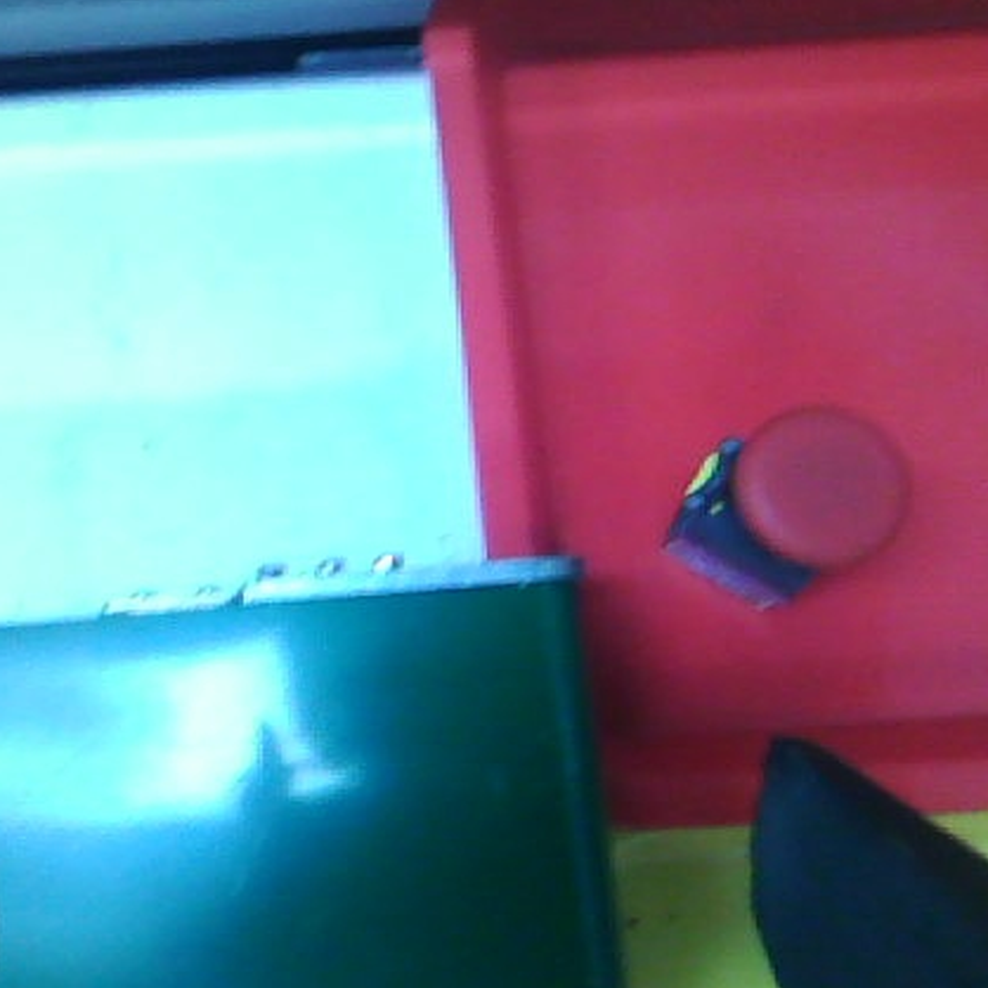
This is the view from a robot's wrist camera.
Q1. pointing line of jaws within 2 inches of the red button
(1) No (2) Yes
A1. (1)

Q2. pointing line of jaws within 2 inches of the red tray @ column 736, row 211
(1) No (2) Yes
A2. (1)

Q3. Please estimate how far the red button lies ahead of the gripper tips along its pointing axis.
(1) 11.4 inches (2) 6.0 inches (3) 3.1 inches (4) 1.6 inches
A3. (2)

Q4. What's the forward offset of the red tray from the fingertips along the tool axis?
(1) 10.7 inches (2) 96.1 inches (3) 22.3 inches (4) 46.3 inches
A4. (1)

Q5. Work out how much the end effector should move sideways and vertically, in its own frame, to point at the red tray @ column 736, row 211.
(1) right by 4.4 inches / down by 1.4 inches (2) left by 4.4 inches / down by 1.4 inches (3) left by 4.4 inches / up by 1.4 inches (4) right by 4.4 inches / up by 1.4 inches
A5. (4)

